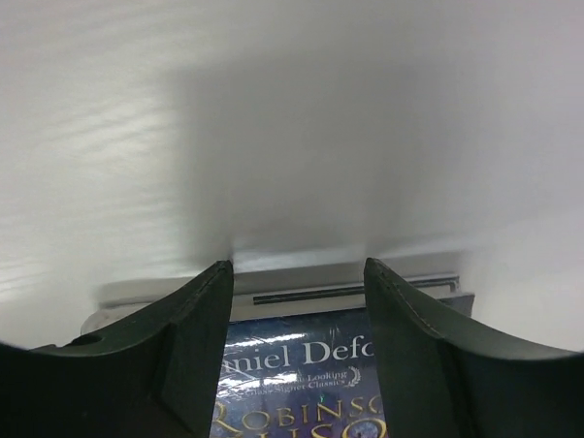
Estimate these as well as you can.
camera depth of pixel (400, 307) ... 9.4 cm
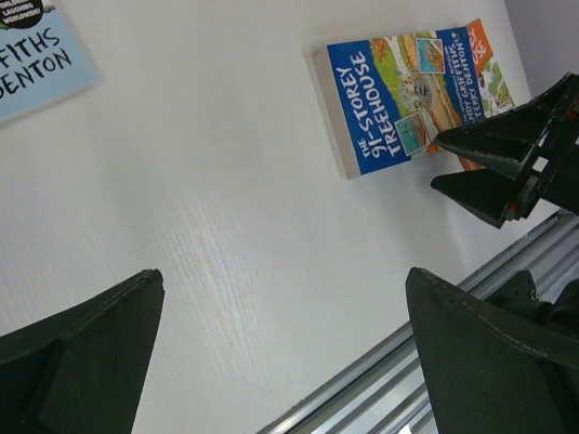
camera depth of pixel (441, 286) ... 12.1 cm
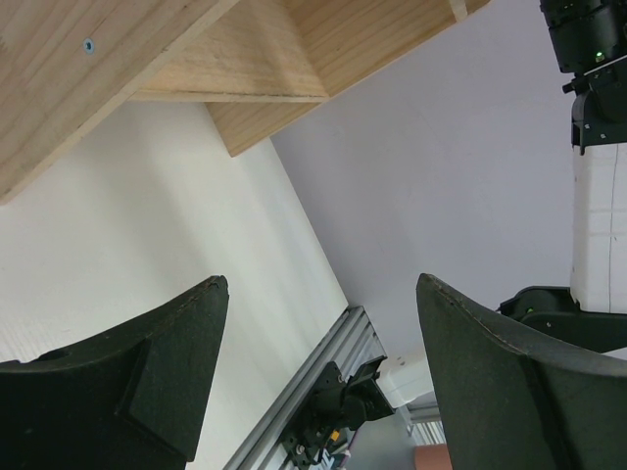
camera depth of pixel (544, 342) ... 8.1 cm
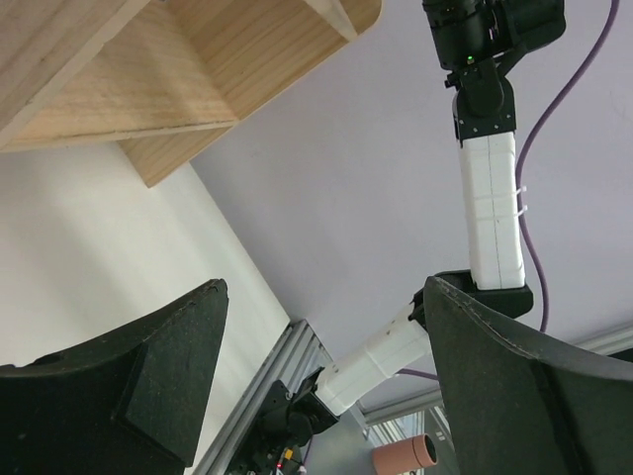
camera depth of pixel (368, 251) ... 83.9 cm
